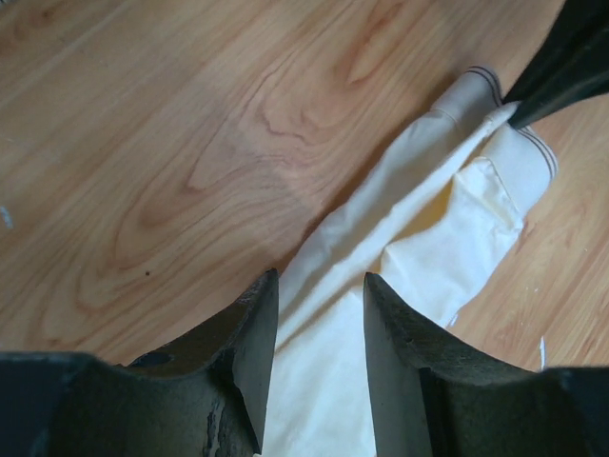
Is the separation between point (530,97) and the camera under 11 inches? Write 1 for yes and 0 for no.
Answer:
1
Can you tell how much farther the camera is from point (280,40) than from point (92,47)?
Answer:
~1.1 inches
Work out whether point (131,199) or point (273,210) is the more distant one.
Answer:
point (273,210)
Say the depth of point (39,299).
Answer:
~5.6 inches
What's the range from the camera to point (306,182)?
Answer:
~7.1 inches
